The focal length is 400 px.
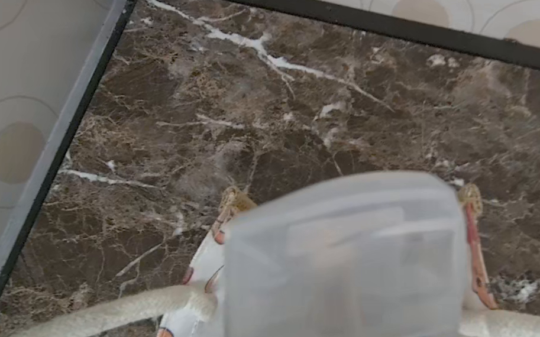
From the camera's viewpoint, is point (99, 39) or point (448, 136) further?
point (99, 39)

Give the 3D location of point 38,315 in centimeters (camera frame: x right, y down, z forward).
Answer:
(-18.6, 11.5, 36.3)

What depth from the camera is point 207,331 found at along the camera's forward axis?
21.6 centimetres

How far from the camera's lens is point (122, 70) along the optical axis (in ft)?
1.377

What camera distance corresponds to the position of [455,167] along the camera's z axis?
313 mm

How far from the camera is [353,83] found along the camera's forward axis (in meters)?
0.359

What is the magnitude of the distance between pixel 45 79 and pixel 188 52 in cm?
14.8

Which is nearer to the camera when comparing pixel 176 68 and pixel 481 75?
pixel 481 75

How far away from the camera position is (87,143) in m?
0.403

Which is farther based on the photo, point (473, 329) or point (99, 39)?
point (99, 39)

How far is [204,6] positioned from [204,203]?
191 millimetres

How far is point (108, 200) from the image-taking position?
37.9 cm

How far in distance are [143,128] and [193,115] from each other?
0.048 metres

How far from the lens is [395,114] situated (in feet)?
1.116

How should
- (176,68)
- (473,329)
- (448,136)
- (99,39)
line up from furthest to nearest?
(99,39)
(176,68)
(448,136)
(473,329)

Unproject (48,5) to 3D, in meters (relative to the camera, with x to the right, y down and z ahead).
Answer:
(-0.205, -0.145, 0.431)

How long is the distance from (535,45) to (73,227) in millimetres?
451

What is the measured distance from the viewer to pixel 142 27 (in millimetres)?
431

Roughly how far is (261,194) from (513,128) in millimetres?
222

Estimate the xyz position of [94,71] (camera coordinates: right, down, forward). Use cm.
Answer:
(-18.4, -9.7, 48.0)

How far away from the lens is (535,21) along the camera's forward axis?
32.9cm

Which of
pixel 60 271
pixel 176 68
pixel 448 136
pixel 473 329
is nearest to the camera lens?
pixel 473 329

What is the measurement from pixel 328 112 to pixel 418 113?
80 mm
